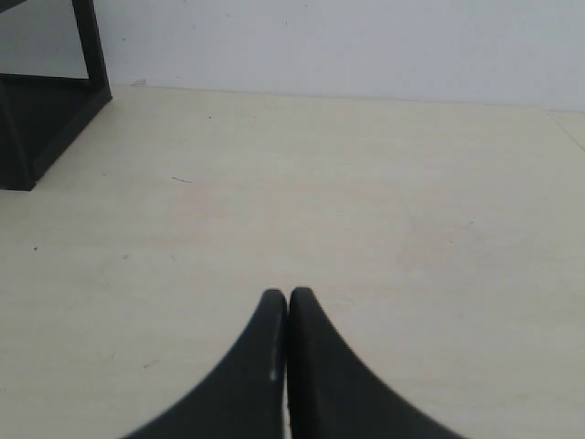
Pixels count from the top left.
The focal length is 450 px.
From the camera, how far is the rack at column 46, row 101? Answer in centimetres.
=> About 57.1 cm
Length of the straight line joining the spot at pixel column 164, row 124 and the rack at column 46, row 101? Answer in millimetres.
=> About 151 mm
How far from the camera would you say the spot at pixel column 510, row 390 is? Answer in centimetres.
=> About 29.5 cm
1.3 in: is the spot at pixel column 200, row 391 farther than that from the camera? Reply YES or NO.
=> YES
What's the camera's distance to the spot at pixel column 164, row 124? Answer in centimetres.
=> About 56.9 cm
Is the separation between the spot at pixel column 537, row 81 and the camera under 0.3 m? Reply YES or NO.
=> NO
